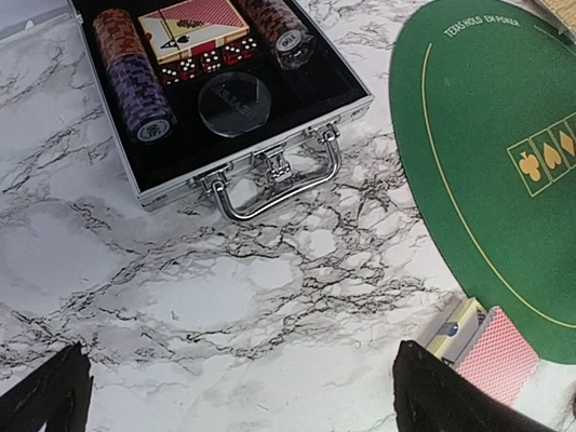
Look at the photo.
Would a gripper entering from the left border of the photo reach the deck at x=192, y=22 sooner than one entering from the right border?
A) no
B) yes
B)
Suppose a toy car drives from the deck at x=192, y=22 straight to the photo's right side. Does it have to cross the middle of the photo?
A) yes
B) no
A)
